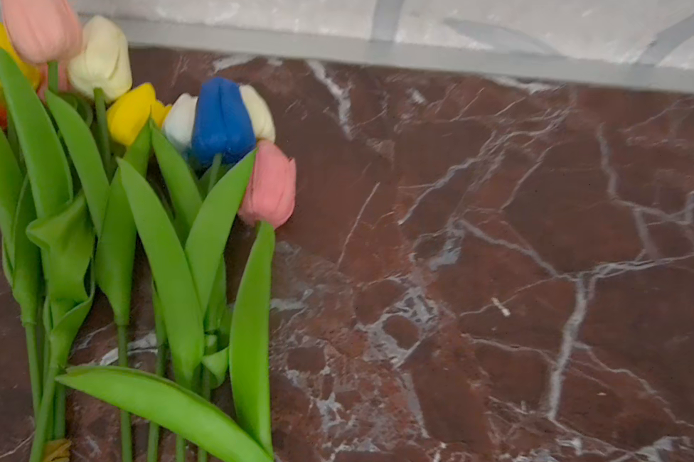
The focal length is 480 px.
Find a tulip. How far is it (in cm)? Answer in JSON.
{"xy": [221, 136], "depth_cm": 24.8}
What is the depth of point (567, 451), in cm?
24.3
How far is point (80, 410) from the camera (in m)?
0.242
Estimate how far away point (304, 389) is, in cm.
25.0
